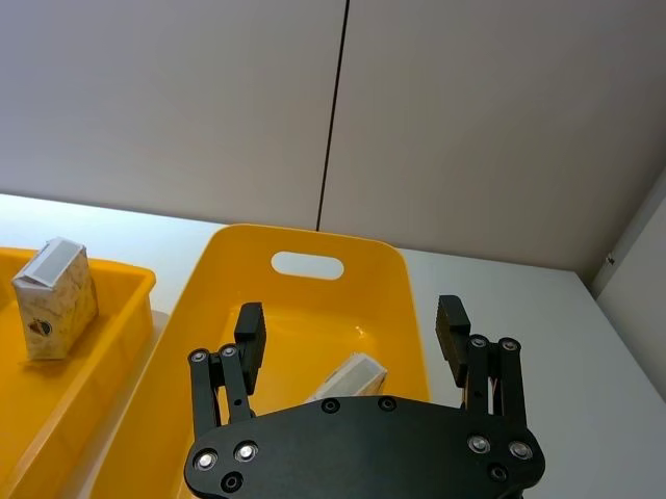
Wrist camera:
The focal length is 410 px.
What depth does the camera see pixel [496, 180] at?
58 cm
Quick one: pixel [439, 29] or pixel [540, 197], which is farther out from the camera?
pixel [540, 197]
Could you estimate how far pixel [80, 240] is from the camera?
55 cm
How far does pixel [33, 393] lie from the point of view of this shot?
37 cm
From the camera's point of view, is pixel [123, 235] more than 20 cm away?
yep
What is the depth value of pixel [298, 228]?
65 cm
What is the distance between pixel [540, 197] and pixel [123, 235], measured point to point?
60 cm
